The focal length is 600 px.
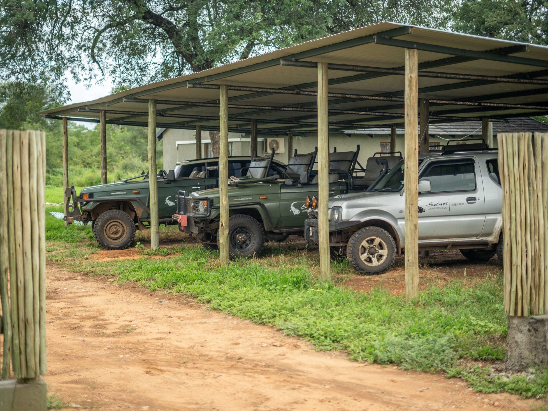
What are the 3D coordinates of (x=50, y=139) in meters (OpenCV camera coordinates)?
(-20.67, -6.15, 55.34)

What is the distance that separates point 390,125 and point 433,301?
492 inches

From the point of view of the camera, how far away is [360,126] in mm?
19191

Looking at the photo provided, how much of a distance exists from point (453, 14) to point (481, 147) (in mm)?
14889

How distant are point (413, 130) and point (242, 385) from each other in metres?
4.08

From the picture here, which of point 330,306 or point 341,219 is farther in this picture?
point 341,219

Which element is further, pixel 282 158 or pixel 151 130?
pixel 282 158

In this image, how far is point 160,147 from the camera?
5333cm

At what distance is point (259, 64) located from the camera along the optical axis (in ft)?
30.6

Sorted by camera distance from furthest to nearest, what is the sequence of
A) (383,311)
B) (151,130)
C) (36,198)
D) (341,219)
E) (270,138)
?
(270,138)
(151,130)
(341,219)
(383,311)
(36,198)

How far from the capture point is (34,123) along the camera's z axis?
4957 centimetres

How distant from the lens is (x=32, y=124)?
48.0m

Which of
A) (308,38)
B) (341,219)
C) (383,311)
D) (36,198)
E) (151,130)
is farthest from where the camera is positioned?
(308,38)

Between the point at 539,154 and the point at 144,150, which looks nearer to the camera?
the point at 539,154

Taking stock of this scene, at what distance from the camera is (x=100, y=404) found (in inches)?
176

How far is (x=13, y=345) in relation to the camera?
3.95 meters

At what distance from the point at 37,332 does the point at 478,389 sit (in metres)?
3.39

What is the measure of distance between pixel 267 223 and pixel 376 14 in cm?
1346

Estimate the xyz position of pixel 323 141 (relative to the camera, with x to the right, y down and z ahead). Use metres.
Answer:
(0.74, -0.97, 9.04)

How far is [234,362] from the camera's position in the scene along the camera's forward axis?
5733 millimetres

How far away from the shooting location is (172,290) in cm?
929

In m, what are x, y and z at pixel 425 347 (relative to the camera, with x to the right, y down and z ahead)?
(1.43, 1.34, 5.69)

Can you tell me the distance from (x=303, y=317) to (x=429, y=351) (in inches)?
73.8
